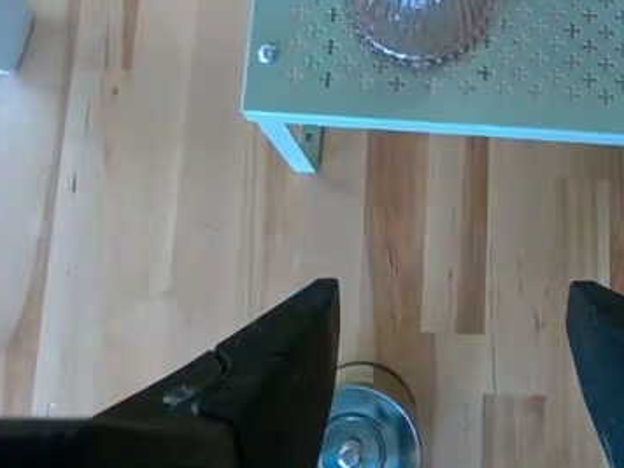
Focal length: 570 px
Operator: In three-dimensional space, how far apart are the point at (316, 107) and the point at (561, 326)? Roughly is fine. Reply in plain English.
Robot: Best guess: 24 centimetres.
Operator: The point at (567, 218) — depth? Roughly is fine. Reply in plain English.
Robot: Maybe 38 centimetres.
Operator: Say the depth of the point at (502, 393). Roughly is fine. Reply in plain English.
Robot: Estimated at 38 centimetres.
